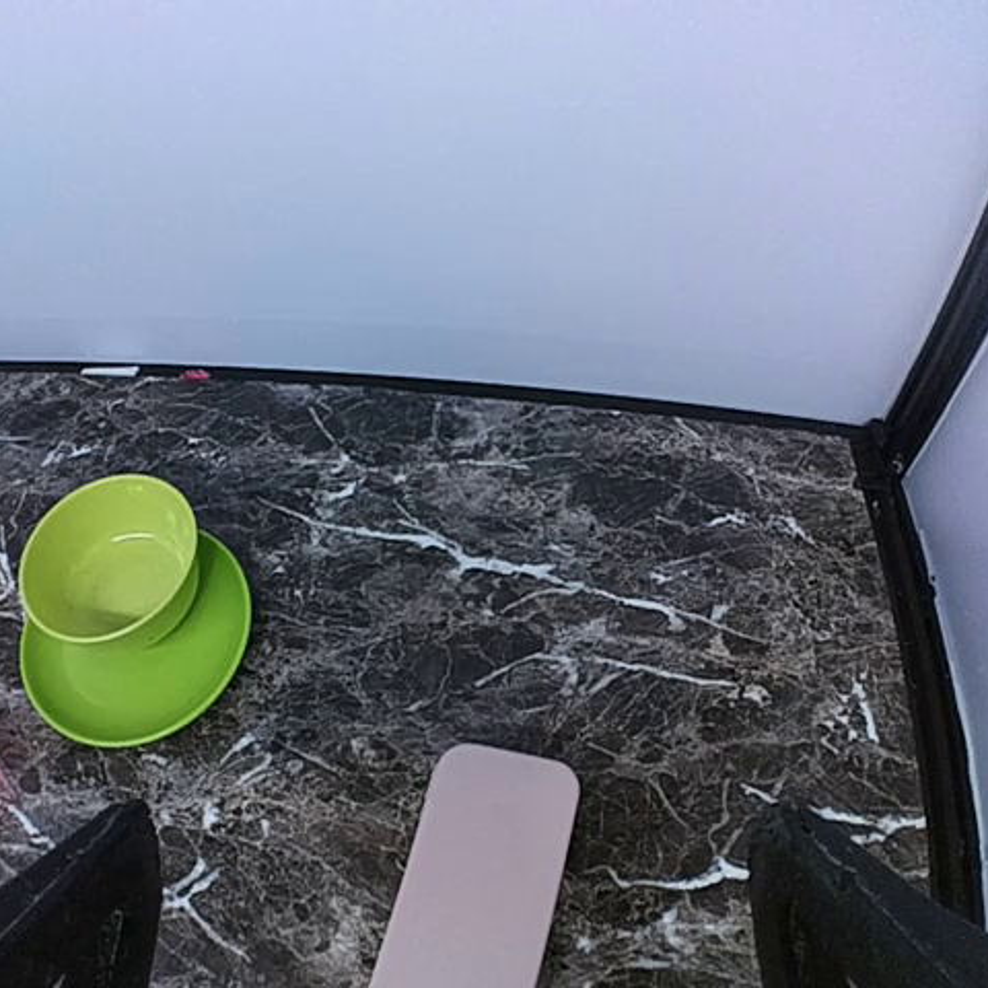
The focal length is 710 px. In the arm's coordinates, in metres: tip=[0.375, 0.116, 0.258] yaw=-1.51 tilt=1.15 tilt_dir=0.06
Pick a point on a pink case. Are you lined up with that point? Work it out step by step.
Pink case: pixel (474, 910)
Where the gripper would land if lowered straight down: (455, 950)
Error right in the picture ≈ 0.008 m
Error up in the picture ≈ 0.019 m
Picture right, in the arm's axes = (cos(yaw), sin(yaw)) = (cos(-1.51), sin(-1.51)) = (0.061, -0.998)
Picture up, in the arm's axes = (-sin(yaw), cos(yaw)) = (0.998, 0.061)
Move = error right × picture right + error up × picture up = 0.008 × (0.061, -0.998) + 0.019 × (0.998, 0.061) = (0.019, -0.007) m
Target = tip + move = (0.375, 0.116) + (0.019, -0.007) = (0.394, 0.109) m
Length of the move = √(0.019² + (-0.007)²) = 0.02025 m
Lined up (within 0.02 m)? 0.02025 ≥ 0.02, so no
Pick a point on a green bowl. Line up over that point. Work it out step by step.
Green bowl: pixel (108, 571)
Where the gripper would land if lowered straight down: (455, 950)
Error right in the picture ≈ -0.216 m
Error up in the picture ≈ 0.206 m
Picture right, in the arm's axes = (cos(yaw), sin(yaw)) = (cos(-1.51), sin(-1.51)) = (0.061, -0.998)
Picture up, in the arm's axes = (-sin(yaw), cos(yaw)) = (0.998, 0.061)
Move = error right × picture right + error up × picture up = -0.216 × (0.061, -0.998) + 0.206 × (0.998, 0.061) = (0.192, 0.228) m
Target = tip + move = (0.375, 0.116) + (0.192, 0.228) = (0.567, 0.344) m
Length of the move = √(0.192² + 0.228²) = 0.298 m
Lined up before moving (within 0.02 m)? 0.298 ≥ 0.02, so no
